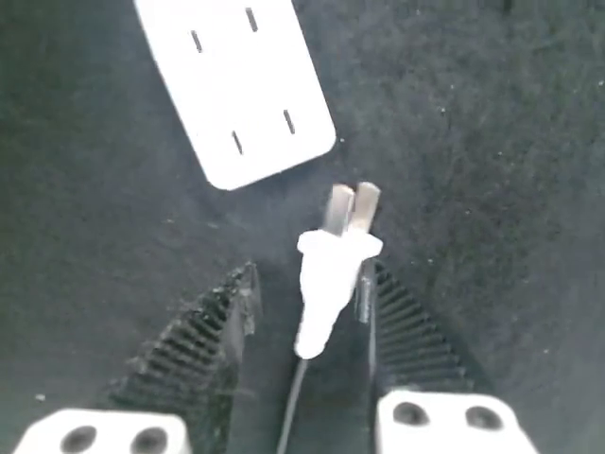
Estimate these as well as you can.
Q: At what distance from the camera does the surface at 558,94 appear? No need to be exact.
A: roughly 0.12 m
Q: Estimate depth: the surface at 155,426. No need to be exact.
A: roughly 0.07 m
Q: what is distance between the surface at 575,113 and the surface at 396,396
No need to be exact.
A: roughly 0.10 m
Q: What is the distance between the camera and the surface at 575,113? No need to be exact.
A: roughly 0.12 m
